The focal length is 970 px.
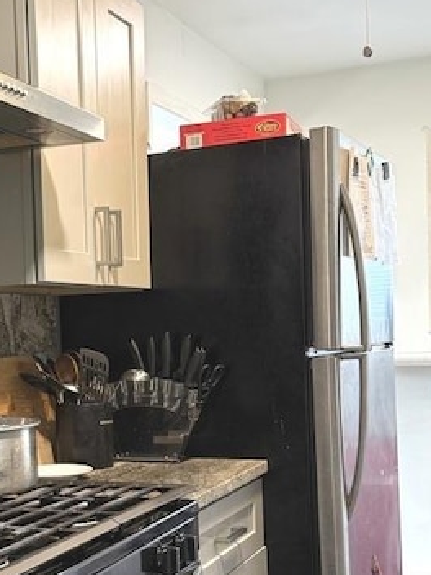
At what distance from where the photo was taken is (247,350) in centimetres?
258

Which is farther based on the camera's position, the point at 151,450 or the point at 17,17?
the point at 151,450

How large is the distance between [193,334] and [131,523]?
1011mm

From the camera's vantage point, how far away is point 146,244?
2.70 metres

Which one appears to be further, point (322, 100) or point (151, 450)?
point (322, 100)

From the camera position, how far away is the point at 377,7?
13.3ft

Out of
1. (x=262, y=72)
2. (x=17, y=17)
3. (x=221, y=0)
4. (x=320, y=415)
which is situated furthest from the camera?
(x=262, y=72)

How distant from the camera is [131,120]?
2.65 meters

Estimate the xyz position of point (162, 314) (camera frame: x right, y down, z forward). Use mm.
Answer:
(-149, 76, 2707)

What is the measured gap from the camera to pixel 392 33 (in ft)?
14.6

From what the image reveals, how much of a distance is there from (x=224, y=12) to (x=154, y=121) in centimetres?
53

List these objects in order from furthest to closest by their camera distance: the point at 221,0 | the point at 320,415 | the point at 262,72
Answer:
the point at 262,72, the point at 221,0, the point at 320,415

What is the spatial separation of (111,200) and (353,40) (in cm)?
237

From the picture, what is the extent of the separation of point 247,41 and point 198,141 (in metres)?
1.75

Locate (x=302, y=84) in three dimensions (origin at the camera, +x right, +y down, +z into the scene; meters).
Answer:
(0.43, -1.03, 5.16)

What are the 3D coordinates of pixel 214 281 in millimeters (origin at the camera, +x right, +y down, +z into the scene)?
(-5, -13, 2642)

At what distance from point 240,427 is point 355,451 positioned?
306 millimetres

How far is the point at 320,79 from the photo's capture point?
16.8 feet

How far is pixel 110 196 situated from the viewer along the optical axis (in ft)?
8.23

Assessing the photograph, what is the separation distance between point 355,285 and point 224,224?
15.4 inches

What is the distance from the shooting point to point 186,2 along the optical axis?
380 cm

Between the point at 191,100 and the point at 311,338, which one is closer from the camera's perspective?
the point at 311,338

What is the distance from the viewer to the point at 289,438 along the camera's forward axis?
253 centimetres
